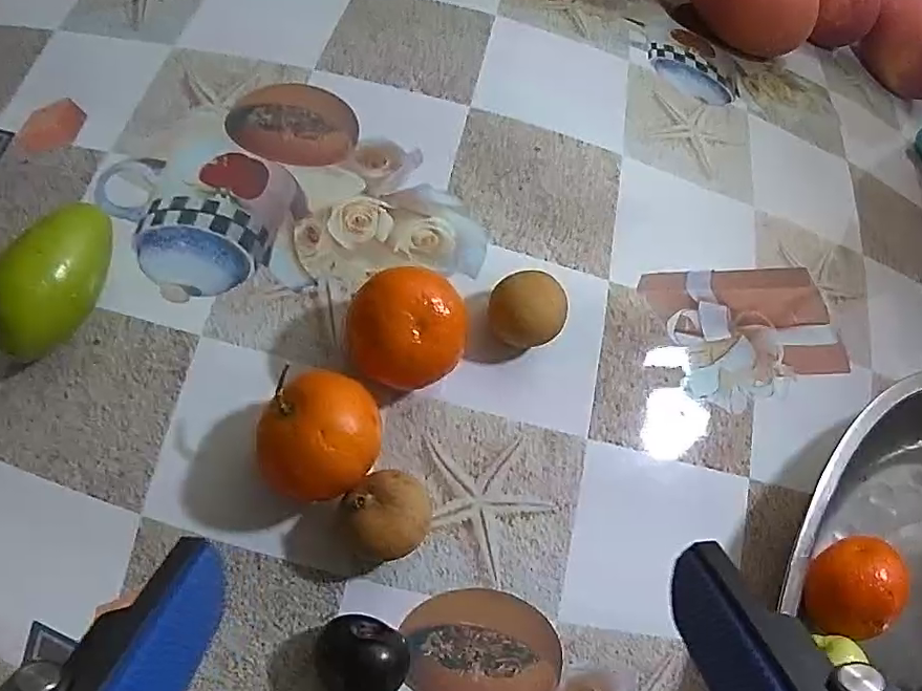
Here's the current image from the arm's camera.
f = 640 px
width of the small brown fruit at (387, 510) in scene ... 2.5 centimetres
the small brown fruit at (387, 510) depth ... 17.0 centimetres
